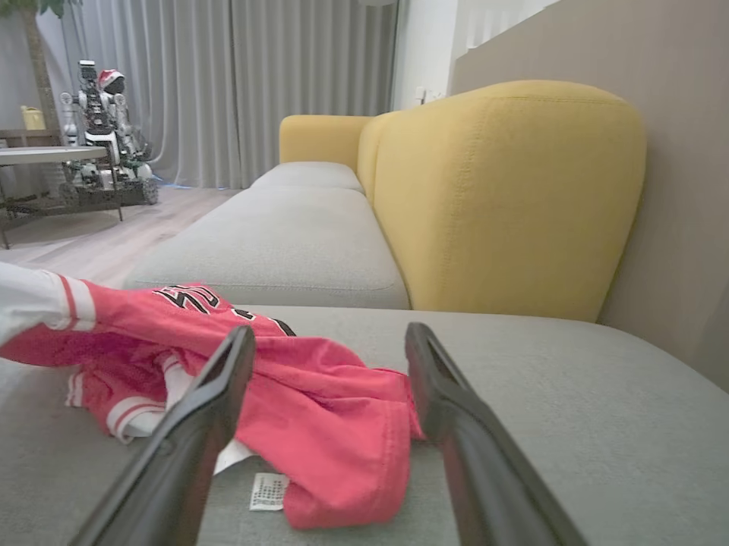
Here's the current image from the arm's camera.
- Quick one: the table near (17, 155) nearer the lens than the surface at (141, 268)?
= no
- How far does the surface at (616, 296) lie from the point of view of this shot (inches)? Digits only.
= 26.4
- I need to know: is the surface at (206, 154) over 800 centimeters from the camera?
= no
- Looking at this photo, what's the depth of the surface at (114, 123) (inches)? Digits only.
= 102.2
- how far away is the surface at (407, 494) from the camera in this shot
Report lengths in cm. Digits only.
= 24.1
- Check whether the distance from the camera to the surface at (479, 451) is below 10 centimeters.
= yes
